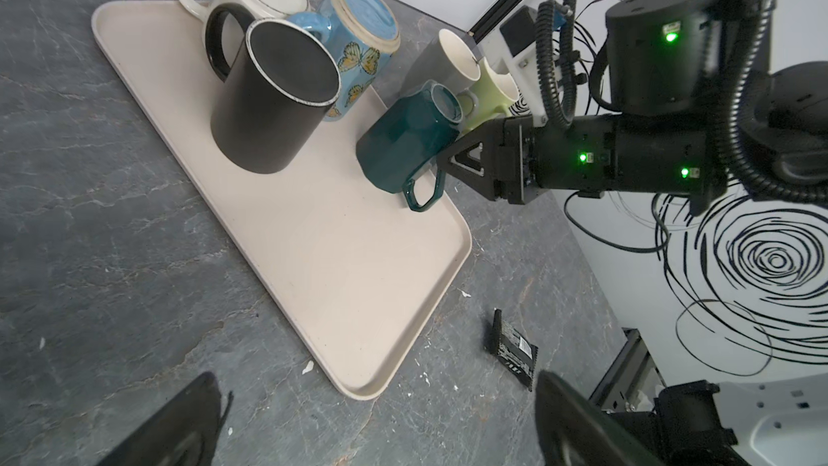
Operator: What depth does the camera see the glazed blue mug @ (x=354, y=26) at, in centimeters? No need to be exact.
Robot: 31 cm
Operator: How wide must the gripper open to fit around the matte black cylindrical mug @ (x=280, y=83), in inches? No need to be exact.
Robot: 4 in
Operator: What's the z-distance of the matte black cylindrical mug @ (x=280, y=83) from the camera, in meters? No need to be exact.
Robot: 0.24 m
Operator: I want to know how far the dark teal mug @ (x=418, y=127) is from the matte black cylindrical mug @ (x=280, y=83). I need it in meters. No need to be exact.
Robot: 0.15 m
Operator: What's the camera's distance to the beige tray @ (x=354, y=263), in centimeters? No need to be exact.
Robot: 33 cm
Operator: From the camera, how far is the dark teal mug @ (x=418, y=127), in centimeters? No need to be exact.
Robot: 34 cm
